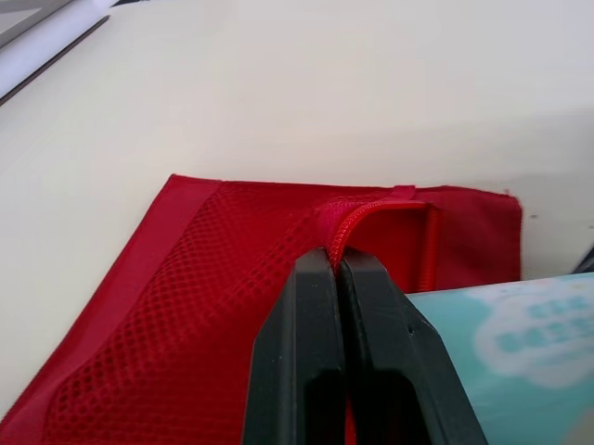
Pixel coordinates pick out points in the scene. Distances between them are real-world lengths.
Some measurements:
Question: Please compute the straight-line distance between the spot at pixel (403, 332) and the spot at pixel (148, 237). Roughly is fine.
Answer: 16 cm

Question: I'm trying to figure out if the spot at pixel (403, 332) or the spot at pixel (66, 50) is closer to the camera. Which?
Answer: The spot at pixel (403, 332)

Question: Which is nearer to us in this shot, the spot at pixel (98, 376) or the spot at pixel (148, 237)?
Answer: The spot at pixel (98, 376)

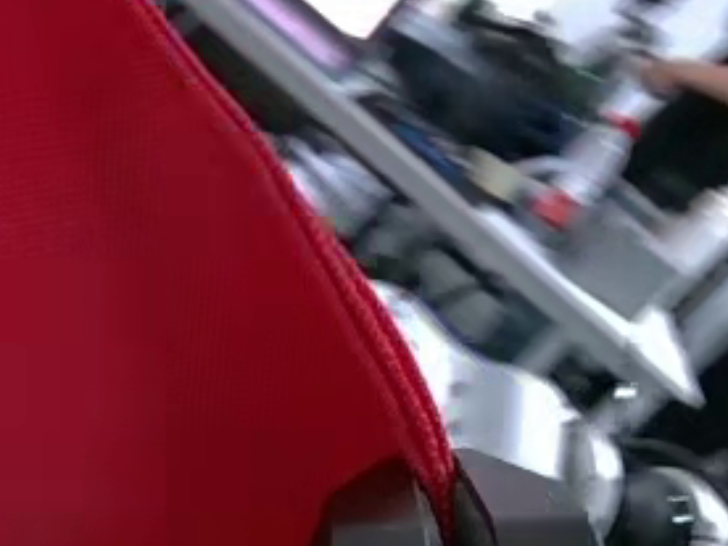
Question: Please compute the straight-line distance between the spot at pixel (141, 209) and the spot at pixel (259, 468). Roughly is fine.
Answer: 3 cm

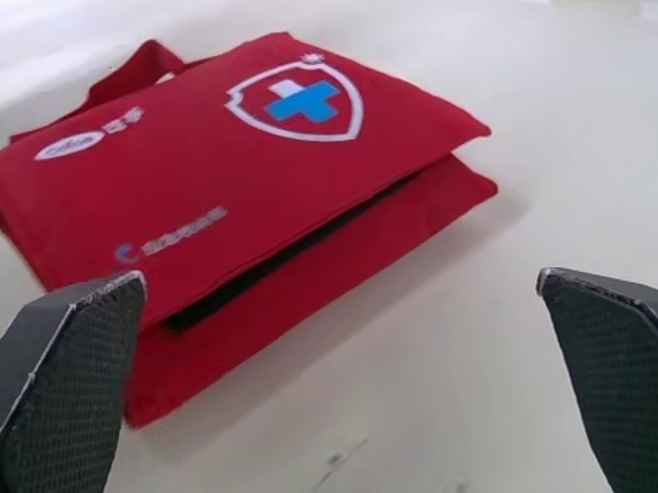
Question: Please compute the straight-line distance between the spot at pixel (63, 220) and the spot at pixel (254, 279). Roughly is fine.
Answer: 8 cm

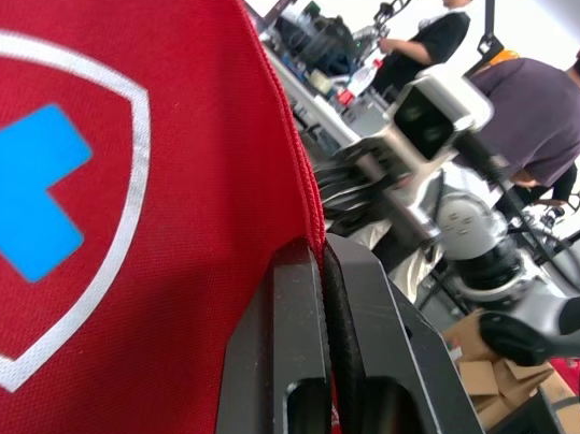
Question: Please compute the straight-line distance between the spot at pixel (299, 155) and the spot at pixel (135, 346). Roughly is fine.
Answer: 6 cm

